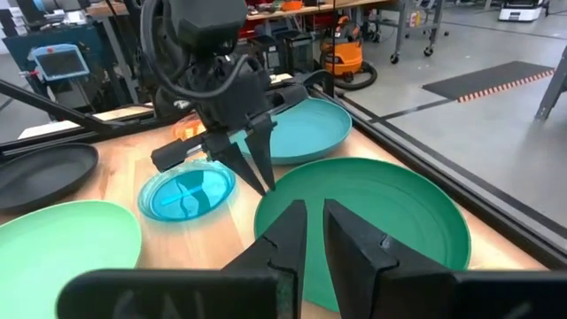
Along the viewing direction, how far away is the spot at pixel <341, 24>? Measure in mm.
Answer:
2722 mm
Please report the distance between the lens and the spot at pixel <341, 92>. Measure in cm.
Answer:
267.0 cm
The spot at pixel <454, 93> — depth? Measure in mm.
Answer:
2459 mm
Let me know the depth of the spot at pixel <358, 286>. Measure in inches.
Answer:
2.7 in
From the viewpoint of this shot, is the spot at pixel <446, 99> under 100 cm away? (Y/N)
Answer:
N
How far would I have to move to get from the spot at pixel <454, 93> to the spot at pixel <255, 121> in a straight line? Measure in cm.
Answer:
268.0 cm
